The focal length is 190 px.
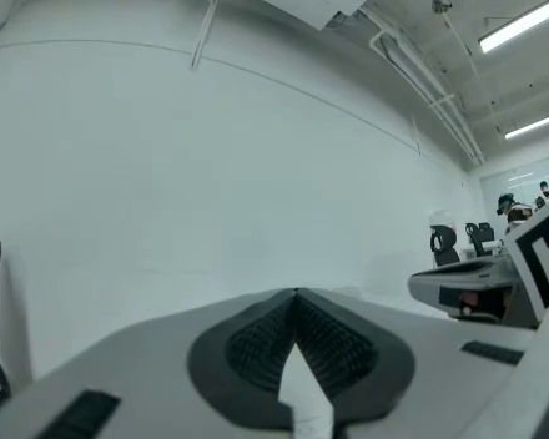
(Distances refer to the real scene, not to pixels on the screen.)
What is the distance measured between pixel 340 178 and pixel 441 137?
3.299m

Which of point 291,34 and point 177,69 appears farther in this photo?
point 291,34

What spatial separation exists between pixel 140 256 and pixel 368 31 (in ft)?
8.872

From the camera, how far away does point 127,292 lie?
0.606 metres

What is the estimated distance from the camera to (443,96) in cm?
148.2

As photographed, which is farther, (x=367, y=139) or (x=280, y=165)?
(x=367, y=139)

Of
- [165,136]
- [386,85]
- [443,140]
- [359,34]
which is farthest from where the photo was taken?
[443,140]

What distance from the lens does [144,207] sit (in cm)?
66.9

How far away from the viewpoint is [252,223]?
858 mm

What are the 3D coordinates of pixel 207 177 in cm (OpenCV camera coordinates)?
(-29.3, -17.8, 79.1)

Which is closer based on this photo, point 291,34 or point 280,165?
point 280,165

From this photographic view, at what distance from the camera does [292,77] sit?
108.9cm

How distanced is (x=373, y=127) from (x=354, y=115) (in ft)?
0.842

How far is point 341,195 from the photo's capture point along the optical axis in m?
1.130

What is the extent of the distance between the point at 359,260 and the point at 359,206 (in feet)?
1.184

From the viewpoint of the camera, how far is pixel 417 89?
1.469 metres

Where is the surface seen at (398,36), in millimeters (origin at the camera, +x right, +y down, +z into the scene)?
(1077, -1609, 994)

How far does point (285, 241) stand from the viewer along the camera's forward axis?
0.921 m

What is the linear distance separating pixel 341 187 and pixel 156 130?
41.71 inches

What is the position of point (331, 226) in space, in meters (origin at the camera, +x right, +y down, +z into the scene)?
(0.328, 0.043, 1.061)

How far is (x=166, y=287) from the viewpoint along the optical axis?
0.672m

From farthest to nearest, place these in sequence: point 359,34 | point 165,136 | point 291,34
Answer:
point 359,34 → point 291,34 → point 165,136

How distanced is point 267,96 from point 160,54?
2.169 feet
